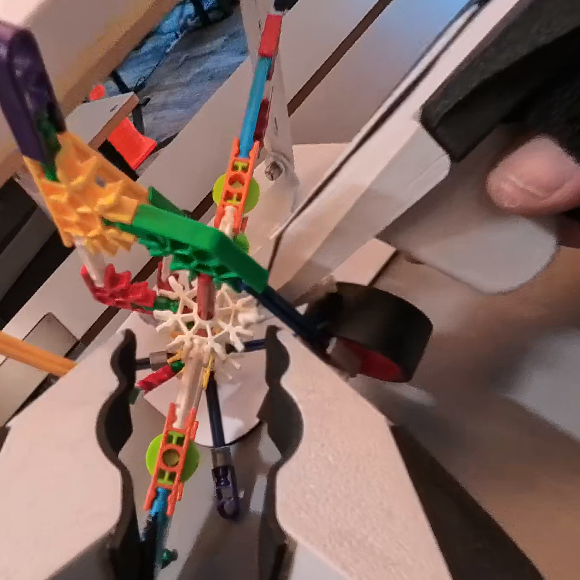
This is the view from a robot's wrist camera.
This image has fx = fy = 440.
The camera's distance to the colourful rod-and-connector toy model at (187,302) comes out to 13 centimeters.
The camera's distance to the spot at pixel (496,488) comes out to 16 centimeters.
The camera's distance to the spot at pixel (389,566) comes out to 6 centimeters.
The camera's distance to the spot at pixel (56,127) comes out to 9 centimeters.
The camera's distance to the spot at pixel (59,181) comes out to 10 centimeters.
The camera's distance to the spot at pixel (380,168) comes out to 12 centimeters.
